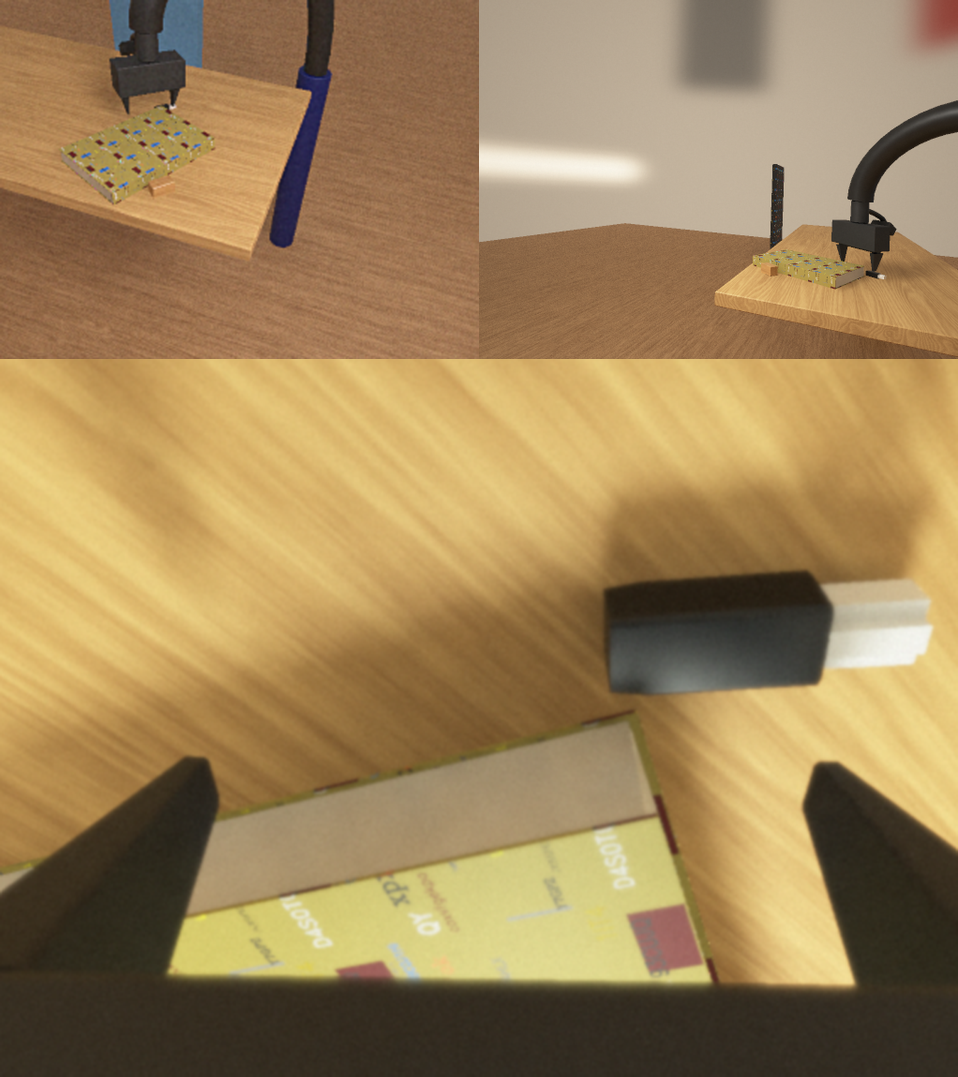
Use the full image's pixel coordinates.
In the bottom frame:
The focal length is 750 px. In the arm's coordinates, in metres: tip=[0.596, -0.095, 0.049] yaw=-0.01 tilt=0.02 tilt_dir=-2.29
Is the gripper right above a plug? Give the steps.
Plug: at (756, 630)
Spot straight below the gripper: (509, 702)
Gap right in the picture: about 0.037 m
Gap up in the picture: about 0.023 m
Picture right, in the arm's axes = (cos(yaw), sin(yaw)) = (cos(-0.01), sin(-0.01)) = (1.000, -0.010)
Picture up, in the arm's axes = (-sin(yaw), cos(yaw)) = (0.010, 1.000)
Move = gap right * picture right + gap up * picture up = 0.037 * (1.000, -0.010) + 0.023 * (0.010, 1.000) = (0.037, 0.023) m
Goal = tip + move = (0.596, -0.095) + (0.037, 0.023) = (0.633, -0.072) m
Length of the move = sqrt(0.037^2 + 0.023^2) = 0.044 m
Lined up (within 0.02 m)? 0.044 >= 0.02, so no
